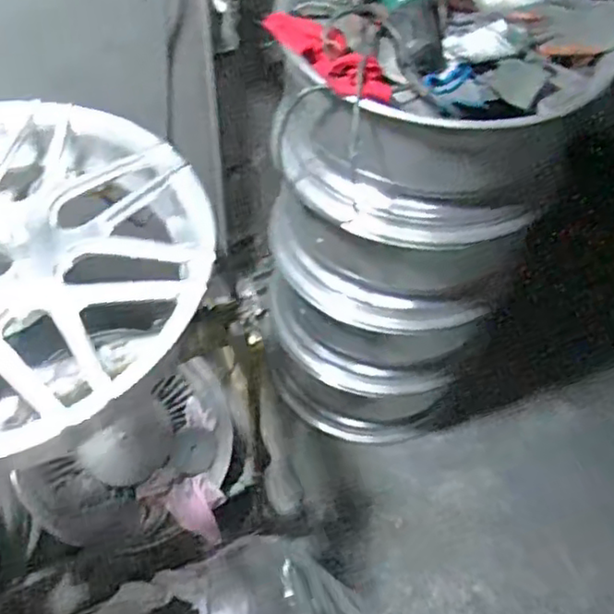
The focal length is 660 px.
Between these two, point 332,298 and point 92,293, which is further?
point 332,298

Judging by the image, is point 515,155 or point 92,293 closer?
point 92,293

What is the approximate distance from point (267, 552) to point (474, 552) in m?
0.394

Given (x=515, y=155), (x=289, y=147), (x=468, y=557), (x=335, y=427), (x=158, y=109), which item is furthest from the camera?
(x=335, y=427)

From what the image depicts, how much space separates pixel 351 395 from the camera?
4.511ft

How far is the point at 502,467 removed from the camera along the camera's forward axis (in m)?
1.349

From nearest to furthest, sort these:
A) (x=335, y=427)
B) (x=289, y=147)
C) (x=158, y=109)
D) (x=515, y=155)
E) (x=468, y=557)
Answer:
1. (x=515, y=155)
2. (x=289, y=147)
3. (x=158, y=109)
4. (x=468, y=557)
5. (x=335, y=427)

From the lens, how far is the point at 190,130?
3.856ft

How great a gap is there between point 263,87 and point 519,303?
64.3 cm

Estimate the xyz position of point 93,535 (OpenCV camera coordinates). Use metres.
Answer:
(-0.353, 0.379, 1.089)

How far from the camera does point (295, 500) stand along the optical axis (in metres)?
1.307

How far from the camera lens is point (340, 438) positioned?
1.444m

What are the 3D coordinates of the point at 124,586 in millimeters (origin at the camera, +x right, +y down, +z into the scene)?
(-326, 499, 1173)

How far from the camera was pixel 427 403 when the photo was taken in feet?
4.454

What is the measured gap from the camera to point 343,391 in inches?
54.24

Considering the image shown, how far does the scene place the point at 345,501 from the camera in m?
1.297

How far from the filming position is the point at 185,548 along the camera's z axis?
1176 mm

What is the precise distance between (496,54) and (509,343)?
0.626 meters

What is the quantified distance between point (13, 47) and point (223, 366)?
60.3 centimetres

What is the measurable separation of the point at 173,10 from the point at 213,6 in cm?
6.3

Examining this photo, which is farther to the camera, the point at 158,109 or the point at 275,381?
the point at 275,381

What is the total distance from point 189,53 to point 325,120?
1.058 feet

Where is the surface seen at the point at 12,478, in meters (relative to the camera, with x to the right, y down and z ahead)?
(-0.458, 0.267, 1.019)
